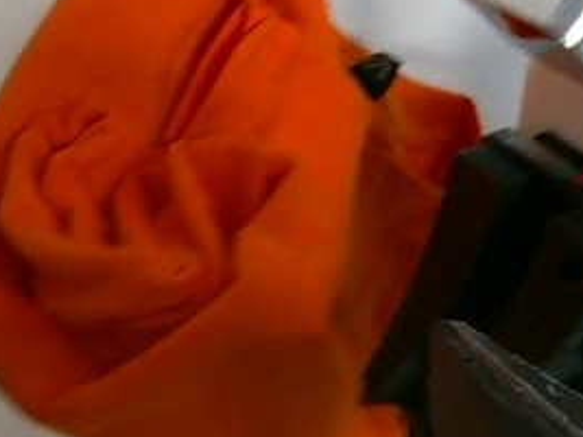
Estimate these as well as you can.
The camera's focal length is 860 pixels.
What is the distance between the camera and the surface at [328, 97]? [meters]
0.218

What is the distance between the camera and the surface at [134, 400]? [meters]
0.162

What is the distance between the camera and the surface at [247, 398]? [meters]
0.171

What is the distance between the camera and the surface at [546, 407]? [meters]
0.103

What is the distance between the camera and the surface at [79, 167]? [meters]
0.184

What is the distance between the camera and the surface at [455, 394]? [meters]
0.135

